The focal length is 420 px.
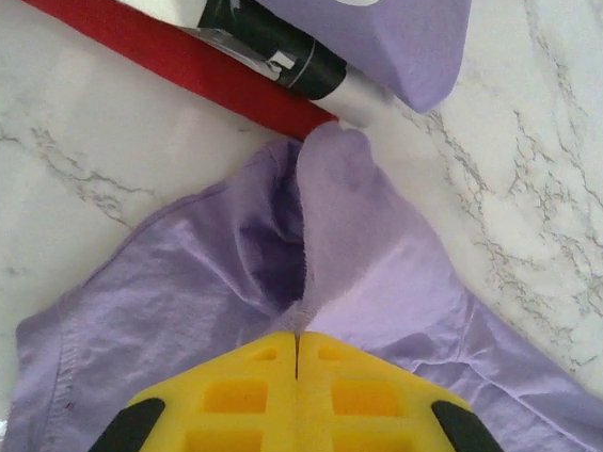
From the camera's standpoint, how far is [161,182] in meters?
0.195

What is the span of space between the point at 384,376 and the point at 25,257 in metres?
0.172

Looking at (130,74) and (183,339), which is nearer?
(130,74)

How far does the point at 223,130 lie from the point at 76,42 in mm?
72

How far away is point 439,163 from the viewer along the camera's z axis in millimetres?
252

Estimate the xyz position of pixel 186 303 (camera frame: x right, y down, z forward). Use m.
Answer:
(-0.057, 0.038, 0.206)

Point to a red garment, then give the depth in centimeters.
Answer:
[146,47], 16.6 centimeters

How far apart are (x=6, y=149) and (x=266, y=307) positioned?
13.3 cm

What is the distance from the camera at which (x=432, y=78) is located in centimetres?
16.2

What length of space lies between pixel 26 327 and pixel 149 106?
0.367 ft

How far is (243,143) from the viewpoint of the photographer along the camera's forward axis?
0.681 feet

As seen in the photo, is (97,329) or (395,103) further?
(395,103)

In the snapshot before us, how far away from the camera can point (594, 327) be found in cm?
32.3

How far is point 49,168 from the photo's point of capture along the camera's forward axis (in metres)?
0.178

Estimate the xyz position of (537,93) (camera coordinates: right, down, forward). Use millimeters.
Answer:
(154, -87, 274)

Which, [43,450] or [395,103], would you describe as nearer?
[43,450]

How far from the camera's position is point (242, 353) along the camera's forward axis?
81mm

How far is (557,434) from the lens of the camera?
0.317 meters
